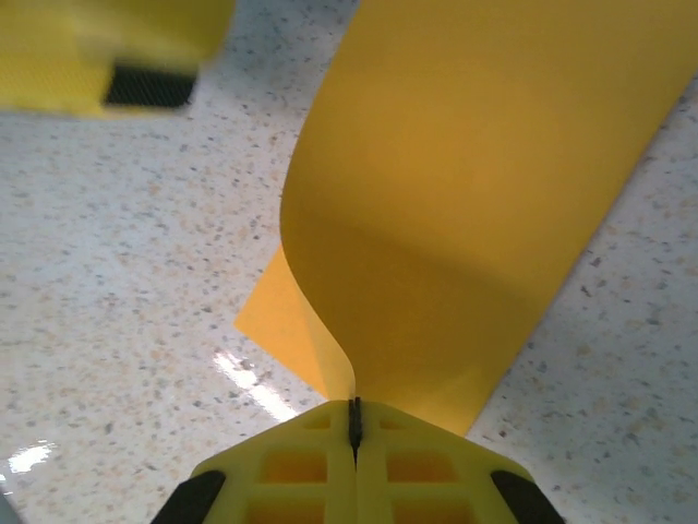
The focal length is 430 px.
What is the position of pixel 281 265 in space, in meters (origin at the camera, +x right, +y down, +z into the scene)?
(-0.028, 0.000, 0.175)

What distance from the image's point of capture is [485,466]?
0.063 m

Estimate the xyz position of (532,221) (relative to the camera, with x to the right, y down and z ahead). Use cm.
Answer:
(6.3, -1.6, 14.8)

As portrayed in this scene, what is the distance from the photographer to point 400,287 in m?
0.158

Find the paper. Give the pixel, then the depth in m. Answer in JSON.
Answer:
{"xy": [480, 197], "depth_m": 0.154}

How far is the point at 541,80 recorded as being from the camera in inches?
5.96

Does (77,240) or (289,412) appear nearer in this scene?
(289,412)

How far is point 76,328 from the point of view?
0.205m

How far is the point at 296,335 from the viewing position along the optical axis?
0.169 meters

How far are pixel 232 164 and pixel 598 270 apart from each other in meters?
0.150

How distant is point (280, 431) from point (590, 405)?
0.108m

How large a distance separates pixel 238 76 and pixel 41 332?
0.522 ft

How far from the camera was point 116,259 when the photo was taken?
0.203 meters

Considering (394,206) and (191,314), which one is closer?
(394,206)

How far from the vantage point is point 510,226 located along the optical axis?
0.491ft

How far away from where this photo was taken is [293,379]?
0.167 m

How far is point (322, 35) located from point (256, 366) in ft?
0.469

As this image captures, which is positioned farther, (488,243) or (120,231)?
(120,231)
